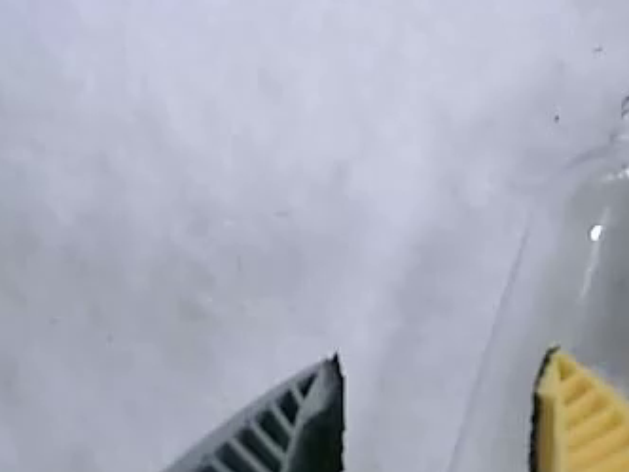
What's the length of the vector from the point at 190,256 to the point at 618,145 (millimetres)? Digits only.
98
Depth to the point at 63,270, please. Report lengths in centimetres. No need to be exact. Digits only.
18
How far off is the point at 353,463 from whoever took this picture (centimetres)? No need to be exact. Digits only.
17
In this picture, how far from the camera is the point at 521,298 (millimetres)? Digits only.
181
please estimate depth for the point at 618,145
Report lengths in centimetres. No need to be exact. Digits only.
19
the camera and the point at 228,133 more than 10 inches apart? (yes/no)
No
